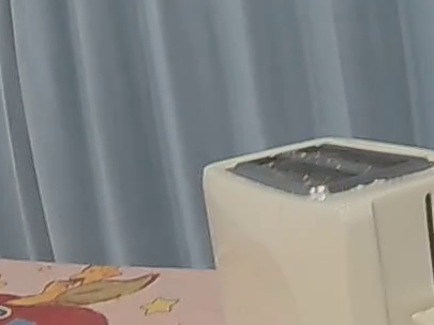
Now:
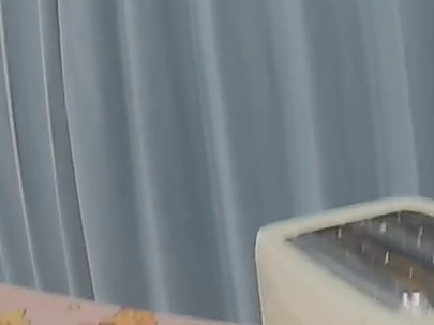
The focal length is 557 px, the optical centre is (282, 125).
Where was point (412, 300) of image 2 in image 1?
[317, 190]
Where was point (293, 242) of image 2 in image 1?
[231, 171]
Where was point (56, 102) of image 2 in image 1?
[11, 90]
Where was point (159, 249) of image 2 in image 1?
[116, 224]
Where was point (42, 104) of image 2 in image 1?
out of view
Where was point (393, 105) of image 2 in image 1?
[327, 76]
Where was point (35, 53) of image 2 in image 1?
out of view
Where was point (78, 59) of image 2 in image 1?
[31, 47]
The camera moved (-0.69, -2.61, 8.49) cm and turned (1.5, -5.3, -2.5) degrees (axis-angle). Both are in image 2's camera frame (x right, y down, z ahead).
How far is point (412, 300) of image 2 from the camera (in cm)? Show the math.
Match in image 1: (317, 190)
Lens distortion: too large to triangulate
Depth ≈ 22.0 cm
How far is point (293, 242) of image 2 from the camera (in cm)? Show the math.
Match in image 1: (231, 171)
Lens distortion: small
With the camera's turn undone = (231, 171) rotated by (-1.5, 5.3, 2.5) degrees = (280, 184)
Shift in y = 184 - 242 = -58 px
Pixels from centre = 184 - 125 = 59 px
Depth = (focal length · move down - pixels from centre · move ahead) / shift = (557 · (-2.61) - 59 · 8.49) / (-58) = (-1453.77 - 500.91) / (-58) = -1954.68 / (-58) = 33.7 cm
